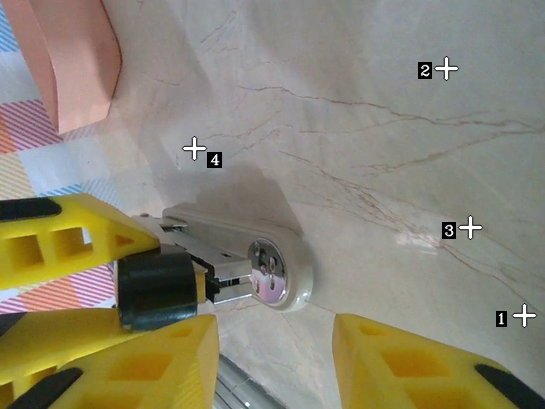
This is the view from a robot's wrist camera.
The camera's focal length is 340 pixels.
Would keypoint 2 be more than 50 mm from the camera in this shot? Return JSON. {"estimate": true}
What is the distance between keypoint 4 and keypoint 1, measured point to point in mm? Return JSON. {"estimate_mm": 163}
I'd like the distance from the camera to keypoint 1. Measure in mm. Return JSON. {"estimate_mm": 79}
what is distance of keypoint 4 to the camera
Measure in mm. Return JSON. {"estimate_mm": 191}
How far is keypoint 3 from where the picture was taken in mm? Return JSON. {"estimate_mm": 83}
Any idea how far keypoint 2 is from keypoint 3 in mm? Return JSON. {"estimate_mm": 39}
